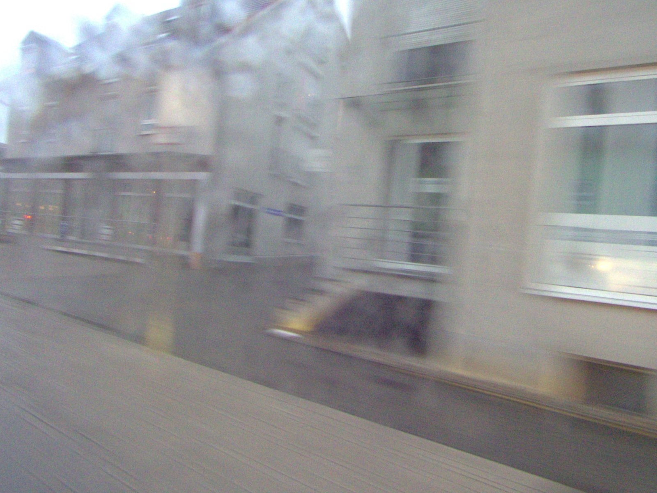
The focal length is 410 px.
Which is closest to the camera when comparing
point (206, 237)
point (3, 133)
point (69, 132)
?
point (206, 237)

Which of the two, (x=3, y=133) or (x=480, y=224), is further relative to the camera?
(x=3, y=133)

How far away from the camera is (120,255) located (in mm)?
12879

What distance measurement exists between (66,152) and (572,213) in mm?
19025

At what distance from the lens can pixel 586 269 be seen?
15.1ft

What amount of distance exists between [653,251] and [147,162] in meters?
14.6

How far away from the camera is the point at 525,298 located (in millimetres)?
4803

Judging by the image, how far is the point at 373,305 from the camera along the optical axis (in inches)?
307

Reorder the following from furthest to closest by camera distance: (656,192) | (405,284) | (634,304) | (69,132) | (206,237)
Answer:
(69,132) → (206,237) → (405,284) → (656,192) → (634,304)

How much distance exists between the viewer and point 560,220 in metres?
4.74

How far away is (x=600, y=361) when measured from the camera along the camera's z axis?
179 inches

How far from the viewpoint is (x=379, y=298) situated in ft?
25.4

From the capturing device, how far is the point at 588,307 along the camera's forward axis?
14.8ft

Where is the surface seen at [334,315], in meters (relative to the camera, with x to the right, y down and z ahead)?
(0.10, 1.25, 7.56)

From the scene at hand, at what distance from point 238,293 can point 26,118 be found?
1738cm

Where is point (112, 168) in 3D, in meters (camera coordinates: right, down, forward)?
(-8.29, -2.87, 15.52)

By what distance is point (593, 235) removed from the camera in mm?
4594

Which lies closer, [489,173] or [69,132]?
[489,173]

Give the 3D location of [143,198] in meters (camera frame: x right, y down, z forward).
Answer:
(-6.80, -1.69, 14.81)

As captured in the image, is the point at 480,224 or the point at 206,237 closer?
the point at 480,224

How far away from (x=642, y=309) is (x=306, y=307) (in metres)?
4.29

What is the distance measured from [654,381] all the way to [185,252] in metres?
12.5

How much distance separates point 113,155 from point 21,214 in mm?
7281
